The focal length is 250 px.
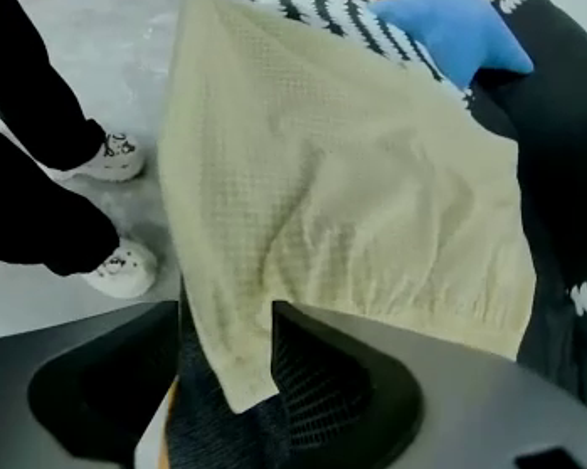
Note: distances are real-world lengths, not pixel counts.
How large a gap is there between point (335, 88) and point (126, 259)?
43.3 cm

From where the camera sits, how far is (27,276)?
1.121 ft

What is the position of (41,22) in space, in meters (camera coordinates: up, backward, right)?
(0.811, -0.449, -0.957)

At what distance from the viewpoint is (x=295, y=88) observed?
180mm

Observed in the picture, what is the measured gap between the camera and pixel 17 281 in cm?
32.9

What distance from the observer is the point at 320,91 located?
0.19m

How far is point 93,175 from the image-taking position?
435mm

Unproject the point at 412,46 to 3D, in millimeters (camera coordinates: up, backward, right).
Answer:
(335, -399, 248)

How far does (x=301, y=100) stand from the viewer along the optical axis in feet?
0.60

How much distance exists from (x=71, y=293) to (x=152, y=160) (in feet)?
1.16

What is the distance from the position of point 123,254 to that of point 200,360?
0.35m

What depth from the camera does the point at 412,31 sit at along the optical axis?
0.41 metres

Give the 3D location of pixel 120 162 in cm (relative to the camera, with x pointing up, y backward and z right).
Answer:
(14.4, -44.0, -36.4)

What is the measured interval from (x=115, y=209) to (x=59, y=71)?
555 millimetres

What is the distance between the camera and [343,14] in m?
0.35

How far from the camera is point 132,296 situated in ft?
1.40

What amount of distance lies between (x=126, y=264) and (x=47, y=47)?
87.0 cm

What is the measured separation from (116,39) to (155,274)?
2.781ft
